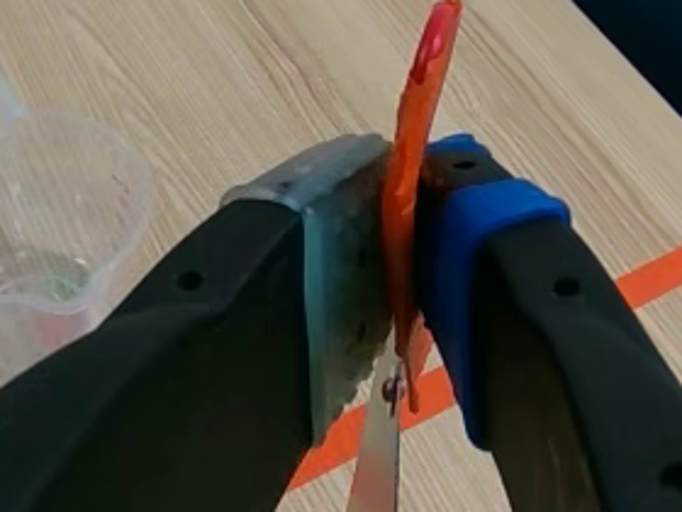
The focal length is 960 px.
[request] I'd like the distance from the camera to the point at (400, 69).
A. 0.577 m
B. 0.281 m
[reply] A. 0.577 m
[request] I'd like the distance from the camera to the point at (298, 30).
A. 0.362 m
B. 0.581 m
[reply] B. 0.581 m
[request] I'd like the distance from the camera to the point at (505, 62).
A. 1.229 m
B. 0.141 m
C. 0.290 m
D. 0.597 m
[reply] D. 0.597 m
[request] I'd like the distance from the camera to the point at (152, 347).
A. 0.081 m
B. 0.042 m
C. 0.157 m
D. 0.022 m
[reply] A. 0.081 m
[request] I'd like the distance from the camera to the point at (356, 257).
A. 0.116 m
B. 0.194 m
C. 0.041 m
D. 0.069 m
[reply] A. 0.116 m
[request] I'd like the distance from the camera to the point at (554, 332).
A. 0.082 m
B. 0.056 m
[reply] A. 0.082 m
